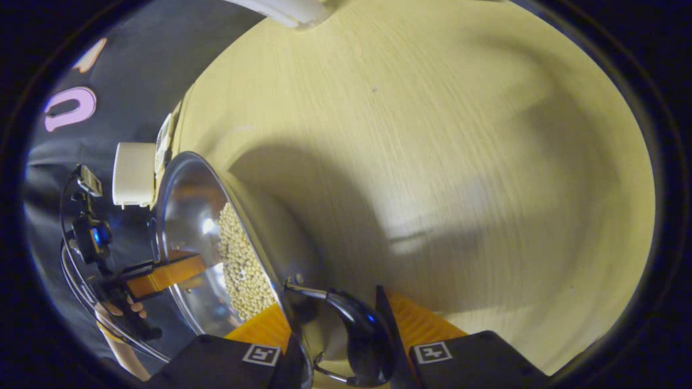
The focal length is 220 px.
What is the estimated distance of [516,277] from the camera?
0.310 ft

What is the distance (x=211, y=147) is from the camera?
0.26 metres

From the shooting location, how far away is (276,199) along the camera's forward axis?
0.18 meters

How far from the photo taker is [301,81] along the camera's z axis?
0.18m

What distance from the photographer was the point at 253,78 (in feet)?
0.73

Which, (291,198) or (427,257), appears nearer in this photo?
(427,257)

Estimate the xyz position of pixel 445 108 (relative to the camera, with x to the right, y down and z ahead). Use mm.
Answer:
(67, -67, 122)

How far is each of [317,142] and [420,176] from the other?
0.09m

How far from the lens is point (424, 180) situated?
0.424 ft

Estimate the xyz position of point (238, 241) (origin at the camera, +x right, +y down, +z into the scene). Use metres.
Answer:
(-0.128, 0.061, 0.222)

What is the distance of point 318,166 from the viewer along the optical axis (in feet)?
0.55

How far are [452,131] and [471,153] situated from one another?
20 mm

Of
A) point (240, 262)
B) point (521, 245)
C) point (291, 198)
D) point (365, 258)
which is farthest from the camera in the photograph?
point (240, 262)

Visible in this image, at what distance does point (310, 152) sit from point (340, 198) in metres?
0.05

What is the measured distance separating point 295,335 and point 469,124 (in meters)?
0.17

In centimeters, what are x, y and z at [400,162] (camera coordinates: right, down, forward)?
(3.6, -2.5, 13.7)

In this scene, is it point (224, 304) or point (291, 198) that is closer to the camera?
point (291, 198)

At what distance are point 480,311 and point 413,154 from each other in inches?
5.24

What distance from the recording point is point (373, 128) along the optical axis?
0.15 meters

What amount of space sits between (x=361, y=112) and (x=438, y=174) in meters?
0.08

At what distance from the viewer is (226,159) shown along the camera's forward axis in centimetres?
23.8

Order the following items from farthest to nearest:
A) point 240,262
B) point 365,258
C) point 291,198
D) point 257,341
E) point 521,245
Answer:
point 240,262 > point 291,198 > point 365,258 > point 521,245 > point 257,341
